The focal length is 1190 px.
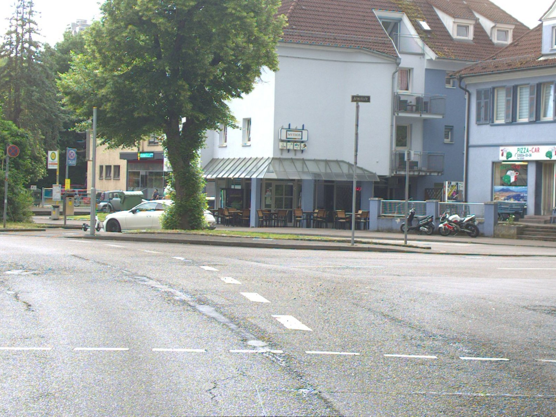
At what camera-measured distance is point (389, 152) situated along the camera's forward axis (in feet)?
193

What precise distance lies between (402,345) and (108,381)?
3707mm

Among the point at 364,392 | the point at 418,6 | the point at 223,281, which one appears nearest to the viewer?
the point at 364,392

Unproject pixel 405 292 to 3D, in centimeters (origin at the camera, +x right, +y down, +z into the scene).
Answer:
(198, 129, 1856)

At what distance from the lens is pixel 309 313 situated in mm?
14657

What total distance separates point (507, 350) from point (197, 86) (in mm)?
25826

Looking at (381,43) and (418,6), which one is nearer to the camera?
(381,43)

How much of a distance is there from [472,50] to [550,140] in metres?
12.0

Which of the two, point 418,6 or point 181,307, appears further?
point 418,6

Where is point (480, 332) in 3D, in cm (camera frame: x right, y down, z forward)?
(229, 139, 1349)

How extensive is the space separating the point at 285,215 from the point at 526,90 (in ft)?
49.9

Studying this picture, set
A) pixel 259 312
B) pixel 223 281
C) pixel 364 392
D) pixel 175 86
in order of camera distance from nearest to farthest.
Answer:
1. pixel 364 392
2. pixel 259 312
3. pixel 223 281
4. pixel 175 86

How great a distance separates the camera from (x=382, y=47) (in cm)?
5859

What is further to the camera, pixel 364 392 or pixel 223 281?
pixel 223 281

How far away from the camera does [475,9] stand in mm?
65261

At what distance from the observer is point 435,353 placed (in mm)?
11519

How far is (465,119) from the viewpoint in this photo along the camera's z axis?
61.9 metres

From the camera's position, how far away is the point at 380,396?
8840mm

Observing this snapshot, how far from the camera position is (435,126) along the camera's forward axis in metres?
61.1

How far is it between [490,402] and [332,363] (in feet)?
6.53

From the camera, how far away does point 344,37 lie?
58.2m

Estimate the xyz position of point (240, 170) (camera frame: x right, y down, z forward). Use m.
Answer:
(-1.87, -1.90, 59.74)

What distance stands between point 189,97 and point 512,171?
70.7 ft
